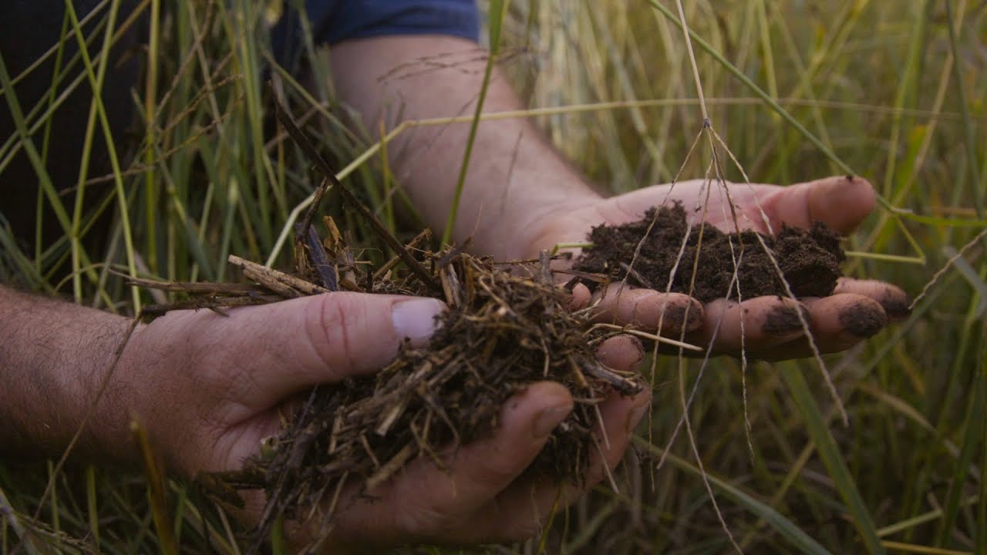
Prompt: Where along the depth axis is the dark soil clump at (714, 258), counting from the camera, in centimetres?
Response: 41.7 cm

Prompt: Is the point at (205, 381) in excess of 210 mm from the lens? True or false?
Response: true

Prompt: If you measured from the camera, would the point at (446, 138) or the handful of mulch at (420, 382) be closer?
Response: the handful of mulch at (420, 382)

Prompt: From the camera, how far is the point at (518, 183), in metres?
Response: 0.571 m

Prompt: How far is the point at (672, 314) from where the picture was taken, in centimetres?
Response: 38.3 cm

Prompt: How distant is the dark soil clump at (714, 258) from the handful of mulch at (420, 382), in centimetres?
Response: 15.8 cm

